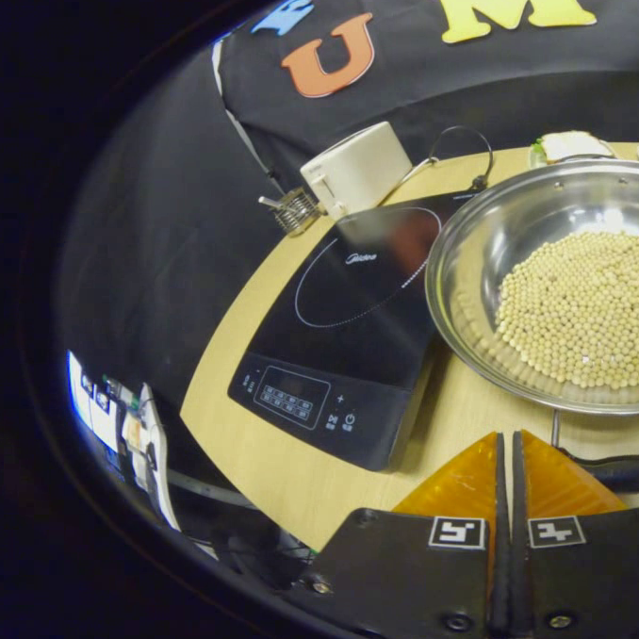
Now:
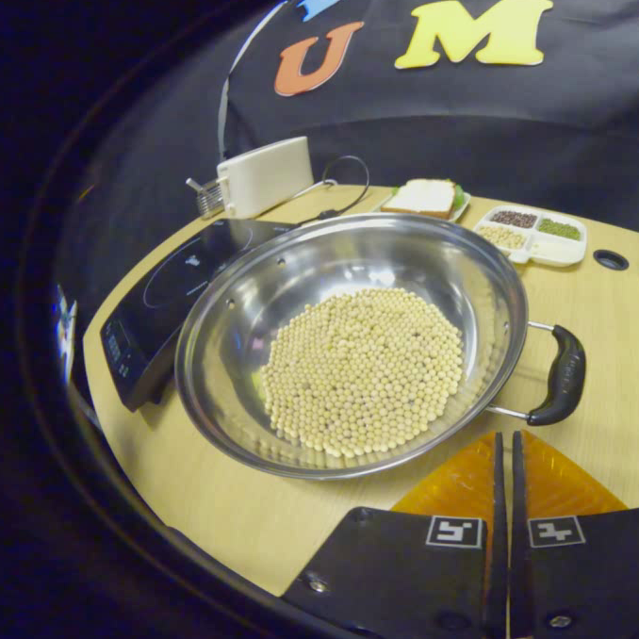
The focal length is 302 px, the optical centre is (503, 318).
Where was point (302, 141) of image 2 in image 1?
[385, 126]
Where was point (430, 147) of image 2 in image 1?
[523, 108]
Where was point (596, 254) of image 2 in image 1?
out of view
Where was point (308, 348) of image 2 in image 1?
[629, 288]
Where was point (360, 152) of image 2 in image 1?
[447, 127]
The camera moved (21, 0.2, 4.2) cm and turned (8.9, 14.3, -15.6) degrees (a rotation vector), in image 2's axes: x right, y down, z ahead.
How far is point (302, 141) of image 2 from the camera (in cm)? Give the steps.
Same point in image 1: (385, 126)
Lens distortion: too large to triangulate
Depth ≈ 45.1 cm
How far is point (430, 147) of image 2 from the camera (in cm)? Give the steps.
Same point in image 1: (523, 108)
Lens distortion: too large to triangulate
Depth ≈ 57.9 cm
